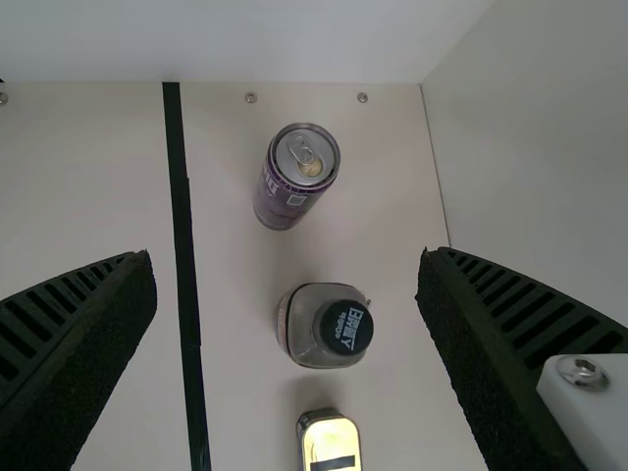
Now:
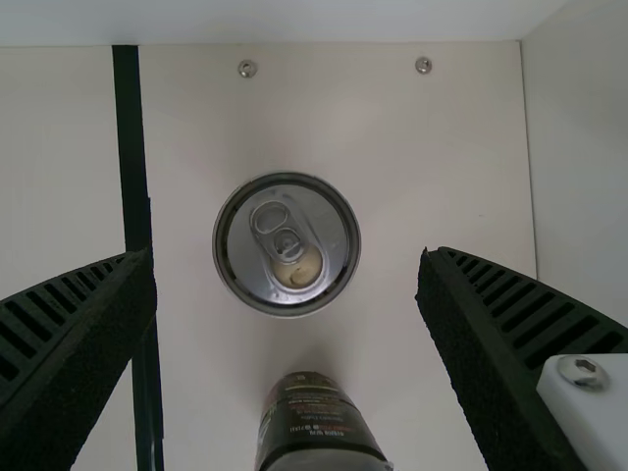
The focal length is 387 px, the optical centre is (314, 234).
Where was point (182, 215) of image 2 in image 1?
[210, 189]
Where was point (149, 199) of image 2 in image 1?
[188, 179]
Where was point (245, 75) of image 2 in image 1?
[250, 101]
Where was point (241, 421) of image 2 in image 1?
[256, 331]
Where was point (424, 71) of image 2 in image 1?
[363, 101]
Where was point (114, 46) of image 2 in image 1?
[163, 83]
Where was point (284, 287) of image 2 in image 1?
[304, 178]
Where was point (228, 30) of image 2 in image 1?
[240, 74]
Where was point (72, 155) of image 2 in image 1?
[134, 150]
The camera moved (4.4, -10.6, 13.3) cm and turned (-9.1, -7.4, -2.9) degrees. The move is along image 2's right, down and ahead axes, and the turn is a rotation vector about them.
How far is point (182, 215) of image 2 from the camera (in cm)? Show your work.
Match in image 1: (210, 189)
Lens distortion: small
Without the rotation = (210, 189) rotated by (9.1, 7.4, 2.9) degrees = (264, 123)
Disparity in y = 123 - 215 = -92 px
Pixels from centre = 123 - 234 = -111 px
Depth = (focal length * move down - pixels from centre * move ahead) / disparity = (387 * (-10.6) - (-111) * 13.3) / (-92) = (-4102.2 - (-1476.3)) / (-92) = -2625.9 / (-92) = 28.5 cm
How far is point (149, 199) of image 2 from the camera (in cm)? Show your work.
Match in image 1: (188, 179)
Lens distortion: small
Without the rotation = (188, 179) rotated by (9.1, 7.4, 2.9) degrees = (242, 112)
Disparity in x = 242 - 149 = 93 px
Pixels from centre = 242 - 314 = -72 px
Depth = (focal length * move right - pixels from centre * move ahead) / disparity = (387 * 4.4 - (-72) * 13.3) / 93 = (1702.8 - (-957.6)) / 93 = 2660.4 / 93 = 28.6 cm
